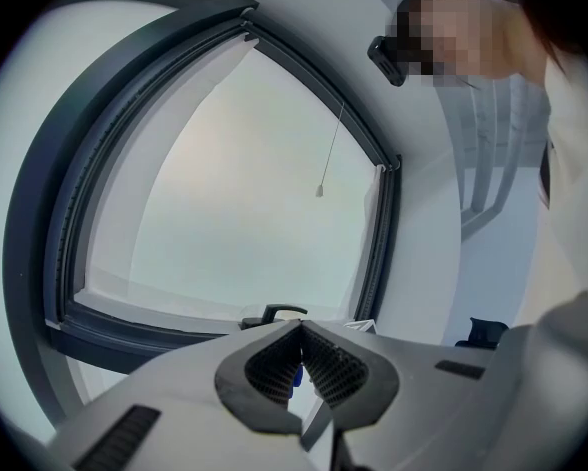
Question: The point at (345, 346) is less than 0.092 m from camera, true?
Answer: yes

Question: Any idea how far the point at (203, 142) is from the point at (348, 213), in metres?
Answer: Between the point at (203, 142) and the point at (348, 213), the distance is 0.474 m.

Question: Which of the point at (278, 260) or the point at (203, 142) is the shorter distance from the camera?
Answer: Of the point at (278, 260) and the point at (203, 142), the camera is closer to the point at (203, 142).

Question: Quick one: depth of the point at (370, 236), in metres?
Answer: From the lens, the point at (370, 236) is about 0.582 m away.

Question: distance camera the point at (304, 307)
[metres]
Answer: The point at (304, 307) sits 0.413 m from the camera.

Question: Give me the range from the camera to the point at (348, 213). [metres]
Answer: The z-distance from the camera to the point at (348, 213) is 0.520 m.

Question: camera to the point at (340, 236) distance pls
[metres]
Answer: The distance between the camera and the point at (340, 236) comes out to 0.496 m.

